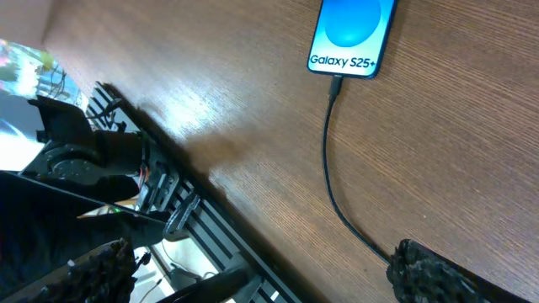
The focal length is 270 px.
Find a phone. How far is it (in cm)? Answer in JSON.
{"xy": [354, 20], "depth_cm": 26.6}
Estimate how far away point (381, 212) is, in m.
0.256
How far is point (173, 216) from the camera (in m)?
0.355
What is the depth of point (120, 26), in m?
0.508
